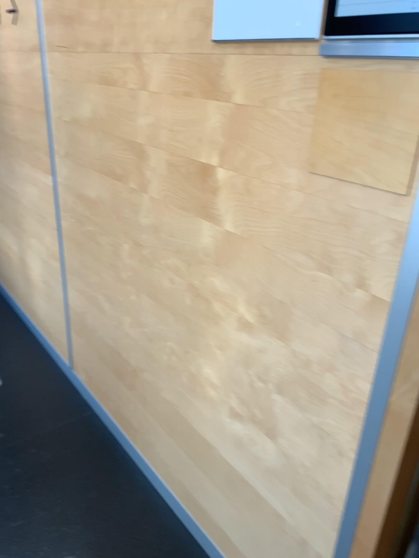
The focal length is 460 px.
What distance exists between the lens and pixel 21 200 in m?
2.63

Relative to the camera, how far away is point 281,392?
43.1 inches

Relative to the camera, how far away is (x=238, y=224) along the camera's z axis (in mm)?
1097

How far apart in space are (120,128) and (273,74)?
71 centimetres

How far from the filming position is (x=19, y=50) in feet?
6.87

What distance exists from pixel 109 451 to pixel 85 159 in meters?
1.23

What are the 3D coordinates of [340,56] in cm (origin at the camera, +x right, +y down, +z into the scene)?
(22, -36, 78)

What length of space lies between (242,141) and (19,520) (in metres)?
1.56

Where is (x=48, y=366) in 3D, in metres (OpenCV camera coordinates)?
(-0.88, 0.51, 2.53)

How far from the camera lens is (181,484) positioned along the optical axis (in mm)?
1702

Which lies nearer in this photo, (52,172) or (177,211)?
(177,211)

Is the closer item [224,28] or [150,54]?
[224,28]

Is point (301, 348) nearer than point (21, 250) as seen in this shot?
Yes

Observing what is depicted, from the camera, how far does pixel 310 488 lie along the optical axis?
109cm

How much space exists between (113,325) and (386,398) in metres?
1.25

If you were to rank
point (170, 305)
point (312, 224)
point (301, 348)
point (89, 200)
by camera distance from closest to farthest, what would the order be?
1. point (312, 224)
2. point (301, 348)
3. point (170, 305)
4. point (89, 200)

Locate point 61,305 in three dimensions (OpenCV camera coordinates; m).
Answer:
(-0.73, 0.16, 2.30)

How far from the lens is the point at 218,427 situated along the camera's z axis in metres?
1.38

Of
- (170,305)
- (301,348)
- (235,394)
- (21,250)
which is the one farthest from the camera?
(21,250)

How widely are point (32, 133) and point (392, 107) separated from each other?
6.33 ft

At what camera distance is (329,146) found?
0.84 meters

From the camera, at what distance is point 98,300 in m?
1.95

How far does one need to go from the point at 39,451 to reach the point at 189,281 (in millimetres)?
1187
